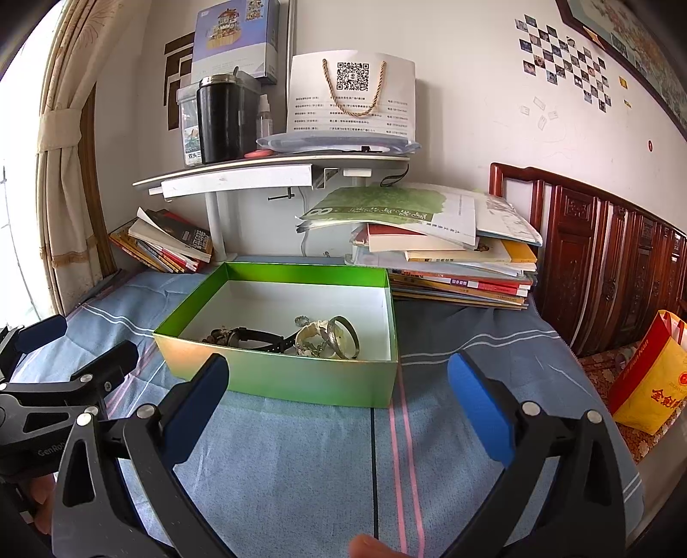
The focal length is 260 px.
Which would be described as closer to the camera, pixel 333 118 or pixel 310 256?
pixel 333 118

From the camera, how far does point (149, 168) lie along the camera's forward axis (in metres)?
0.58

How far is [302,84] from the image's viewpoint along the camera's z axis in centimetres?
39.0

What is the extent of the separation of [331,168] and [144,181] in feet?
1.05

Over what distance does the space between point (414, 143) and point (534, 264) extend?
278 mm

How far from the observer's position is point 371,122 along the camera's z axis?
41.5 cm

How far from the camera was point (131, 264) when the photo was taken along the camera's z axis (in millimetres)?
574

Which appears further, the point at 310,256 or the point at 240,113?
the point at 310,256

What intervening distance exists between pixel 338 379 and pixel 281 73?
62.1 centimetres

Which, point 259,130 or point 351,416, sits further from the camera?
point 259,130

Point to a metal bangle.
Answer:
(343, 336)

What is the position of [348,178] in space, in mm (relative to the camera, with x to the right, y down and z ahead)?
(20, -217, 543)

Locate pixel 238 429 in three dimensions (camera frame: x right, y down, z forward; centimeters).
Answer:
(-10.5, 15.6, 22.7)

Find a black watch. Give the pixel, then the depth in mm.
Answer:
(253, 336), 342 mm

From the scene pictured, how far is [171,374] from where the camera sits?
0.932ft

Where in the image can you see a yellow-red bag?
[648, 378]

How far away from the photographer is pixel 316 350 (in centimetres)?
32.1

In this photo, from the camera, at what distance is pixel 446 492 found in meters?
0.16

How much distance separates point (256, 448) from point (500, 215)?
1.524 feet

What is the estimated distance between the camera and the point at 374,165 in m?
0.32

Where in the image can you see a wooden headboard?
[601, 256]

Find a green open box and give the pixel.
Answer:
[278, 378]
